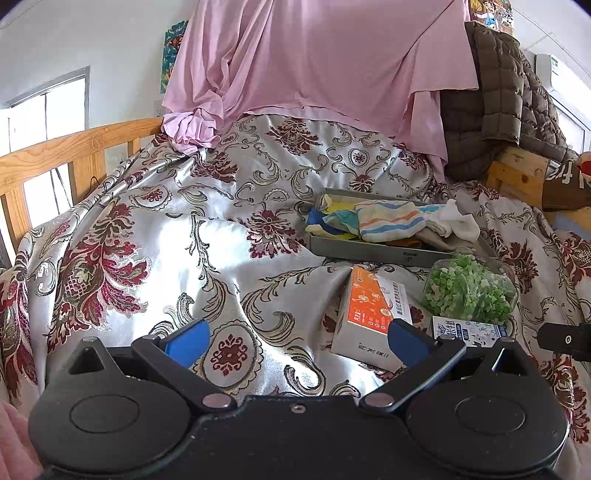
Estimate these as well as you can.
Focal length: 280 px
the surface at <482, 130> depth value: 0.670 m
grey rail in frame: N
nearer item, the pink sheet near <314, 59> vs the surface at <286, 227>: the surface at <286, 227>
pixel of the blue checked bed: blue checked bed not visible
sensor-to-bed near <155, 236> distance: 0.283 m
